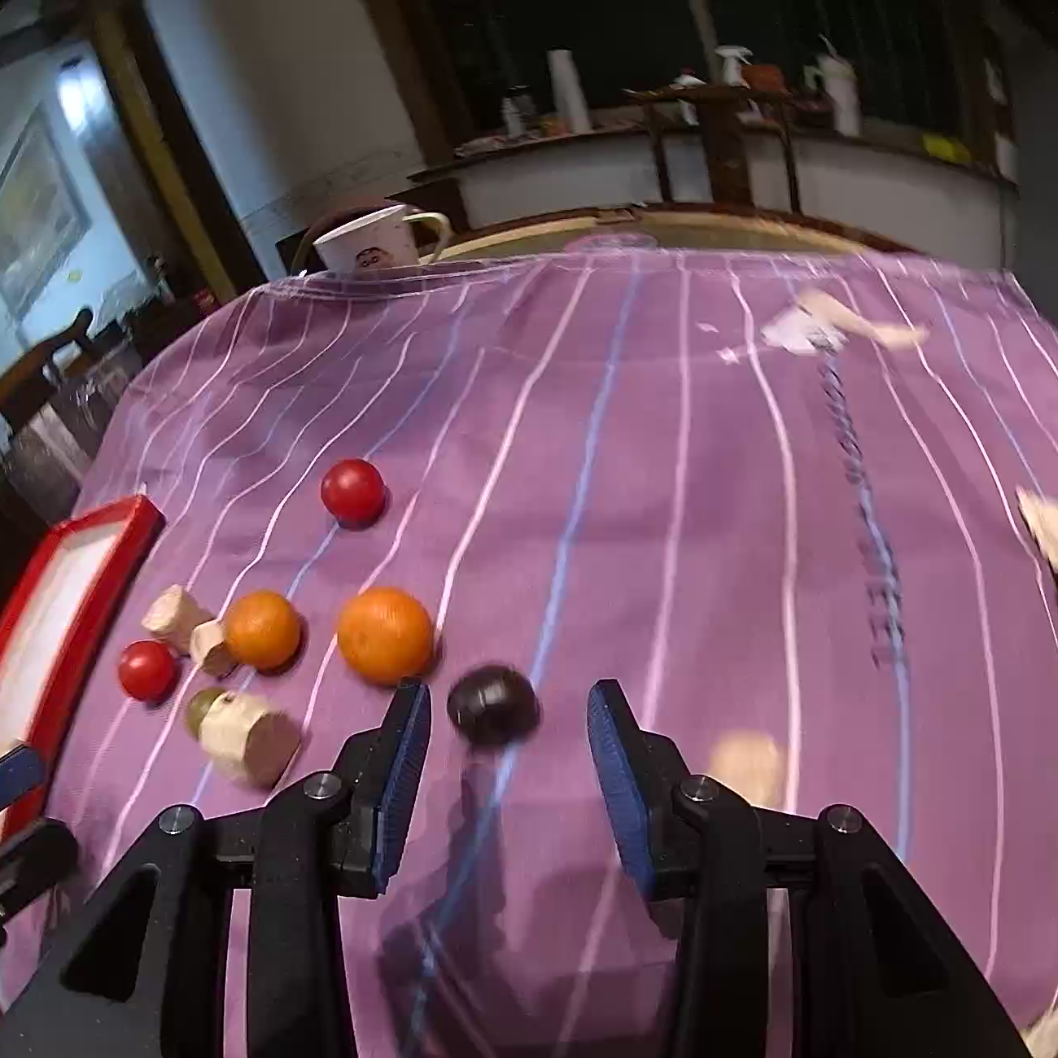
**Sweeping a ruler's edge top-to-bottom across the picture, which object does it meet first, the white cup or the dark plum?**
the white cup

**Would it be accurate to say the dark plum is farther from the camera than the white cup?**
no

**If you moved straight from the lens to each object at the same pace, which trip, to the dark plum or the white cup, would be slower?**
the white cup

